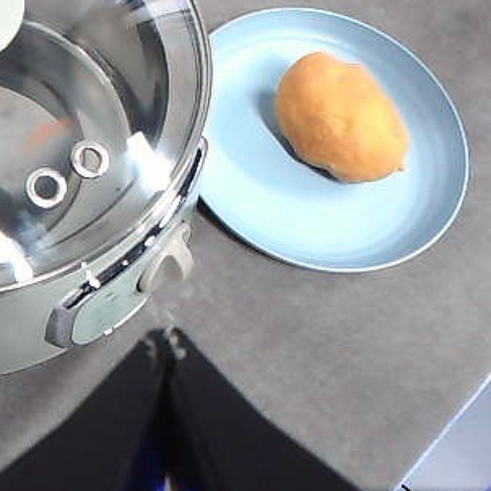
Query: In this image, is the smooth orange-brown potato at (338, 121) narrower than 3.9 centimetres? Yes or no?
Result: No.
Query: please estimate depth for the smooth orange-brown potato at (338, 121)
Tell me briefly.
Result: Roughly 44.9 centimetres.
